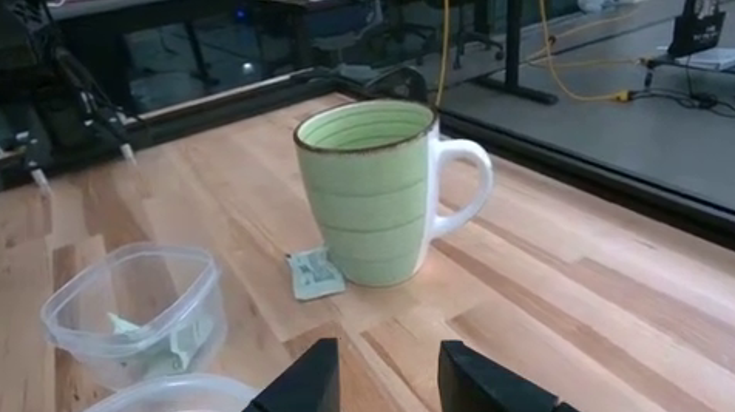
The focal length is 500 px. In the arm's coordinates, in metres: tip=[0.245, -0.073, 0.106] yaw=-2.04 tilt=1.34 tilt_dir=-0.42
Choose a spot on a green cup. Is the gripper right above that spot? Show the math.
Green cup: at (375, 155)
Where the gripper would land: below the image
Gap right in the image: about -0.001 m
Gap up in the image: about 0.181 m
Image right, in the arm's axes = (cos(yaw), sin(yaw)) = (cos(-2.04), sin(-2.04)) = (-0.452, -0.892)
Image up, in the arm's axes = (-sin(yaw), cos(yaw)) = (0.892, -0.452)
Move = gap right * image right + gap up * image up = -0.001 * (-0.452, -0.892) + 0.181 * (0.892, -0.452) = (0.162, -0.081) m
New position = tip + move = (0.245, -0.073) + (0.162, -0.081) = (0.407, -0.154) m
Length of the move = sqrt(0.162^2 + (-0.081)^2) = 0.181 m
Lined up (within 0.02 m)? 0.181 >= 0.02, so no
